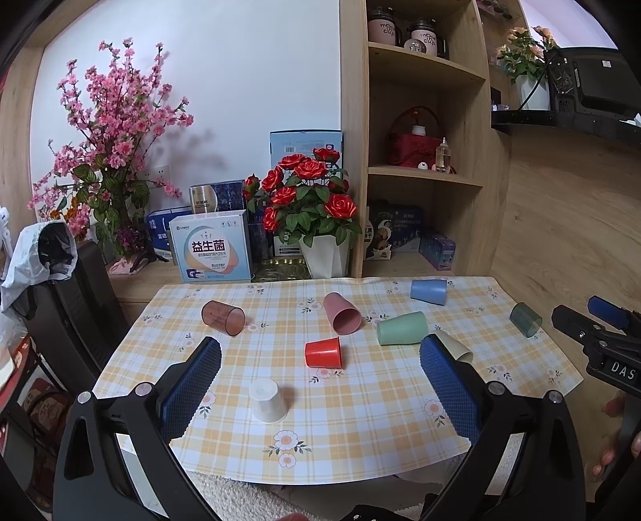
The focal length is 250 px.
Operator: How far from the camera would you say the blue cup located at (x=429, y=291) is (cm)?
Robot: Roughly 64.2 cm
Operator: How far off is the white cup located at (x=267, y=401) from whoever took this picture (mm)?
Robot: Roughly 332 mm
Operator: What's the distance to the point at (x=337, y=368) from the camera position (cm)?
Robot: Roughly 46.8 cm
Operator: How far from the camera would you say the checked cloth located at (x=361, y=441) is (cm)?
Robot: Roughly 32.0 cm
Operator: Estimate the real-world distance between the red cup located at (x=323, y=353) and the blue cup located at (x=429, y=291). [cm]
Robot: Roughly 37.1 cm
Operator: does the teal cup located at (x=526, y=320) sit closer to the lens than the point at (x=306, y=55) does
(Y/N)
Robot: Y
